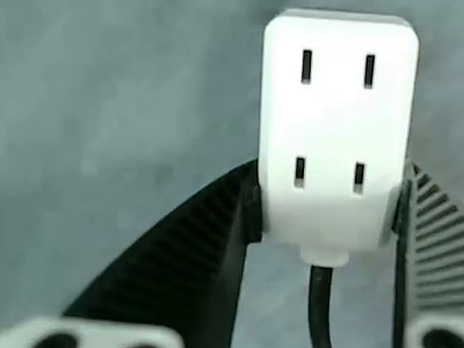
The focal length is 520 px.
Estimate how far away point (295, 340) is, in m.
0.17
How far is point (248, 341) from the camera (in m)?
0.17
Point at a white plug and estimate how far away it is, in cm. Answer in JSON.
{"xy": [340, 70], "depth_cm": 10.5}
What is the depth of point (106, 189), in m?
0.13
